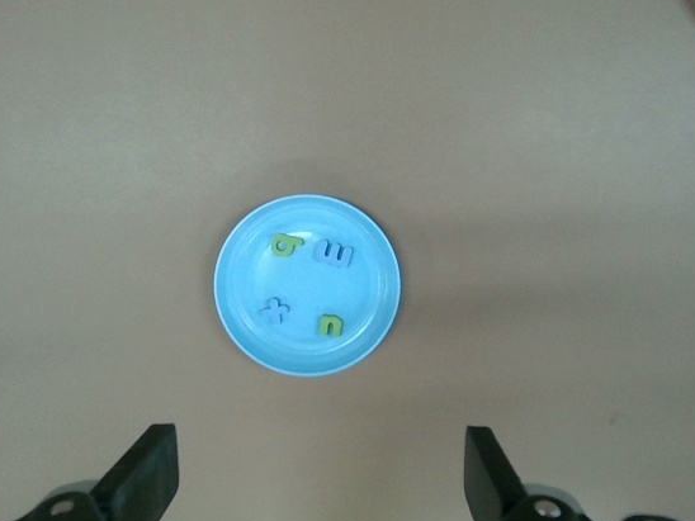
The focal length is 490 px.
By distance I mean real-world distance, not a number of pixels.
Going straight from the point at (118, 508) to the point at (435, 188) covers 476 millimetres.
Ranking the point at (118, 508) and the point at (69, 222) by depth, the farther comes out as the point at (69, 222).
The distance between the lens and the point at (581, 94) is 537 millimetres.
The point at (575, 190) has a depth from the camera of 552 millimetres.
